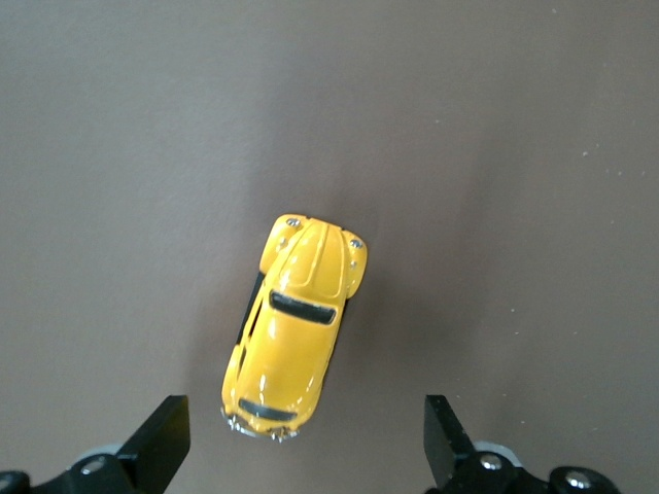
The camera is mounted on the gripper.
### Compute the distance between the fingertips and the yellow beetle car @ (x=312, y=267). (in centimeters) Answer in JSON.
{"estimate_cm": 5.7}

